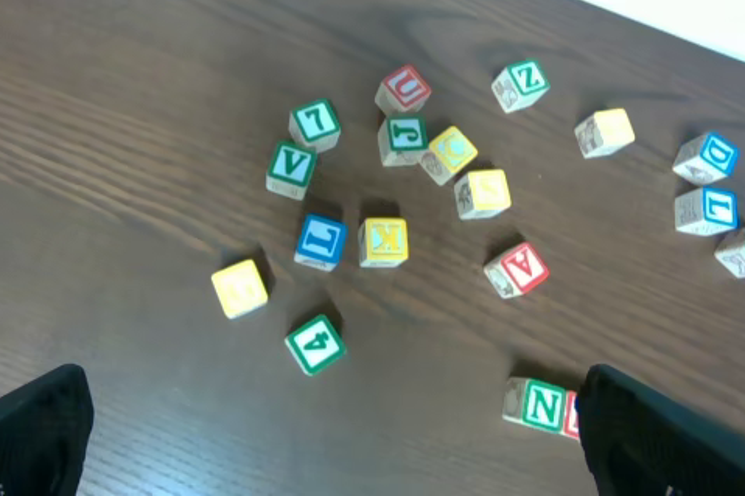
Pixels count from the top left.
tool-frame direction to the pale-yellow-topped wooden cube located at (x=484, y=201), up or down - Down
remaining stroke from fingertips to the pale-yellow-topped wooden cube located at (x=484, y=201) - 27.7 centimeters
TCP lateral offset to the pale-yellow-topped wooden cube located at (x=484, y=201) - Right by 11.6 centimeters
